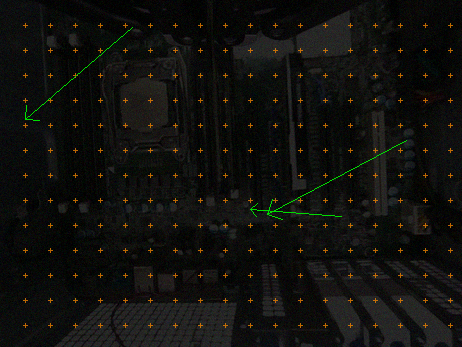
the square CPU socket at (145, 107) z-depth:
25.4 cm
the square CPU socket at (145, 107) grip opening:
4.4 cm
